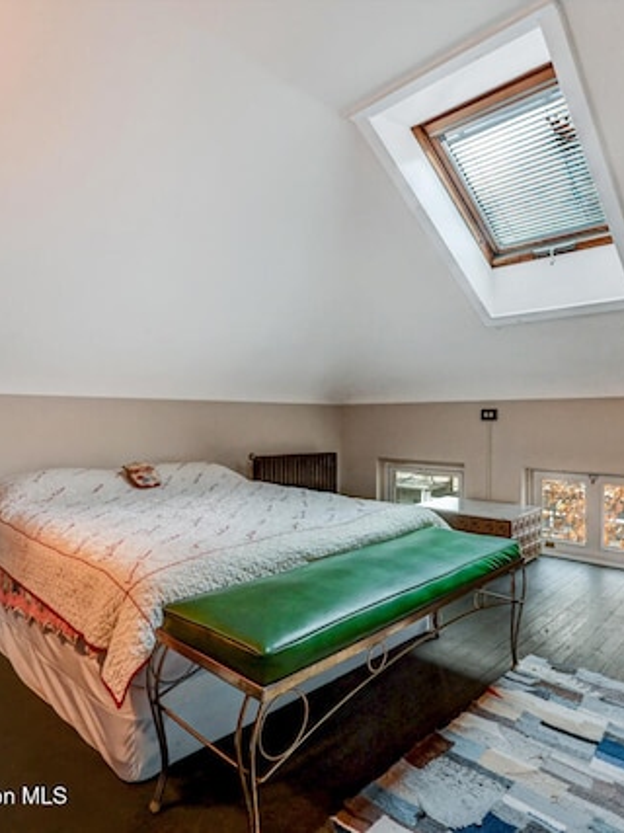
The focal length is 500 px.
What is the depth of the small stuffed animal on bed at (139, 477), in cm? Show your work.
Opposite edges: (123, 475), (159, 475)
Physical size ≈ 23.9 cm
Apparent size = 159 - 123 = 36 px
Distance from the camera = focal length · physical size / apparent size = 500 · 23.9 / 36 = 331.9 cm
